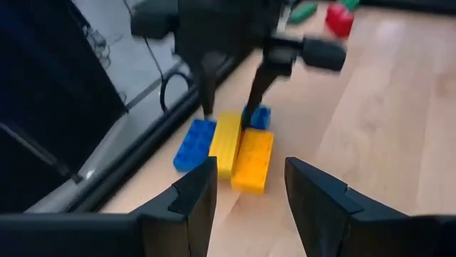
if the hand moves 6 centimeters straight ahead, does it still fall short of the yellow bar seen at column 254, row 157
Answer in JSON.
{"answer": true}
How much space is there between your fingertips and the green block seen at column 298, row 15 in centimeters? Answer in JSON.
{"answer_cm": 41.2}
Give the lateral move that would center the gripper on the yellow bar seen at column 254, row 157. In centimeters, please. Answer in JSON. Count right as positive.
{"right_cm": 1.3}
